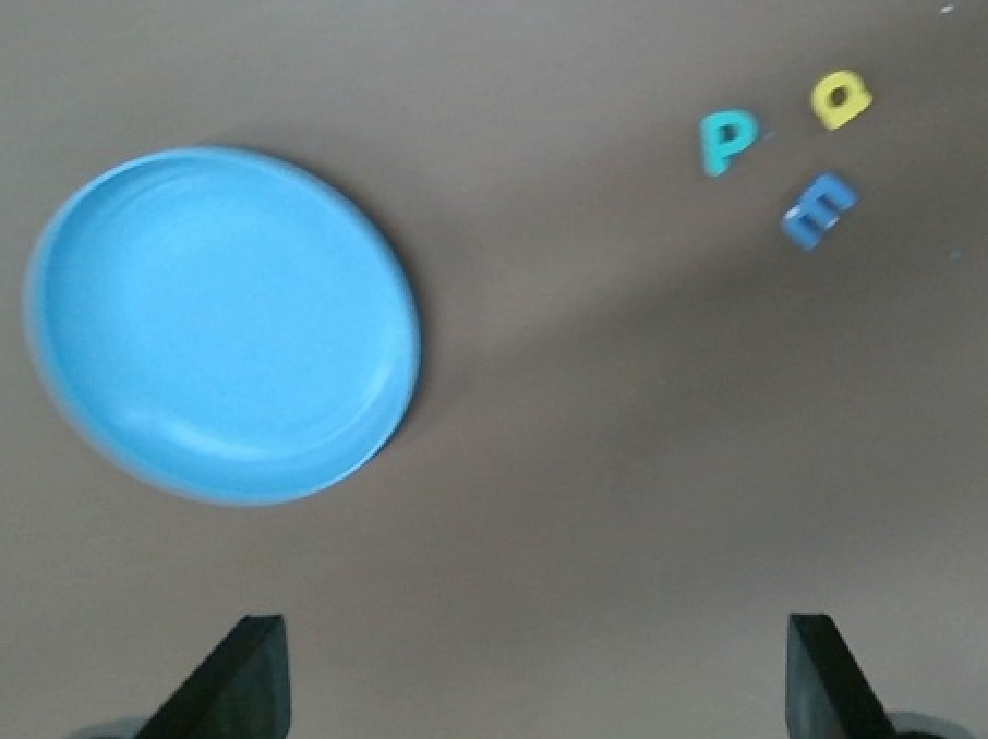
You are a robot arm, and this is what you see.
In the photo, the blue plate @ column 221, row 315 is found to the left of the gripper.
The camera is separated from the blue plate by 456 millimetres.
In the gripper's camera frame, the direction toward the blue plate is up.
